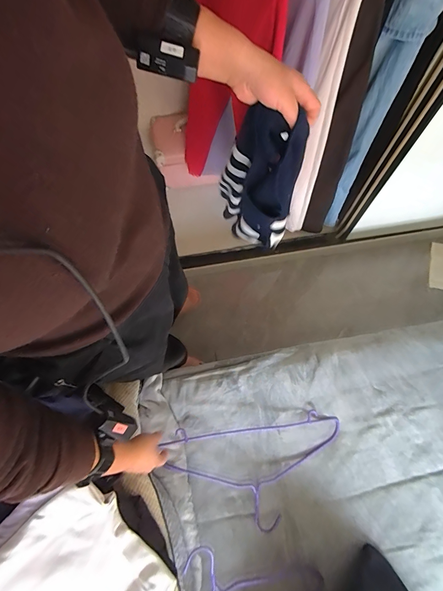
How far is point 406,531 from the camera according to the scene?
0.71 meters

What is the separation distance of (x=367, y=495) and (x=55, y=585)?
2.102ft

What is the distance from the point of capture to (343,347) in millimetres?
837

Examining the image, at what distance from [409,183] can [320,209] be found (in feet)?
1.00

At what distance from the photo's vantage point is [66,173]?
21.5 cm

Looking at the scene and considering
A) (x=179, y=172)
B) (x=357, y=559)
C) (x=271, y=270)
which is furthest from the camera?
(x=271, y=270)

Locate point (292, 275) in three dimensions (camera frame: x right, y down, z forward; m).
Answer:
(0.309, -0.087, 1.390)

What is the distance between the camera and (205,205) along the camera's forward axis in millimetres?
1288

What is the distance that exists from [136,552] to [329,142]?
1017 mm

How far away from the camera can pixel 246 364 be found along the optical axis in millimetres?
832

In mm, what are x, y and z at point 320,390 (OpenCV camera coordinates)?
(246, 234, 793)

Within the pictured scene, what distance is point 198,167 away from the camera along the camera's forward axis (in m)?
1.25

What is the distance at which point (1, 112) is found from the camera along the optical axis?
0.18 meters

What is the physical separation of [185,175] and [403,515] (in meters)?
1.24

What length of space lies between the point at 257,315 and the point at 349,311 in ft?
1.33

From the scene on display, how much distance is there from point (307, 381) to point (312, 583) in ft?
1.37

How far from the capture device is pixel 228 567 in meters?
0.70

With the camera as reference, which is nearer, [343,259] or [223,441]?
[223,441]

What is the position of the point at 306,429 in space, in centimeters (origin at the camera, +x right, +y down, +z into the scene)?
(20.6, 32.5, 77.7)

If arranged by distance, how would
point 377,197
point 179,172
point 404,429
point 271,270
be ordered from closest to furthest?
point 404,429 → point 377,197 → point 179,172 → point 271,270

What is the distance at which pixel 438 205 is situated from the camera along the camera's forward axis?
1191 mm

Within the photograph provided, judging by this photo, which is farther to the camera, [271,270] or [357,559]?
[271,270]

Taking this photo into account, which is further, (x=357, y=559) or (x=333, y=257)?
(x=333, y=257)
